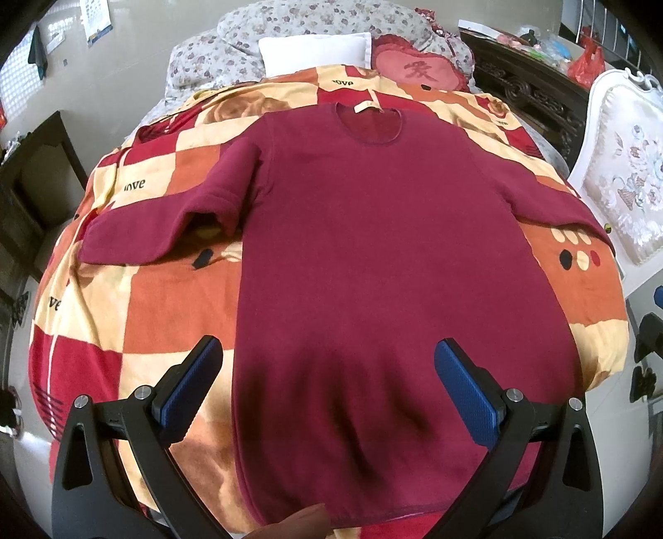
At what distance from the camera does the surface at (287,98) appear, in cm?
44 cm
What's the z-distance of the surface at (465,275) from the camera, in cm?
23 cm
Determine whether the surface at (198,168) is positioned at a distance of less than 22 cm from the camera. Return a boolean.
false
Estimate the real-world distance between the surface at (287,98) and the surface at (397,55). [cm]
64 cm
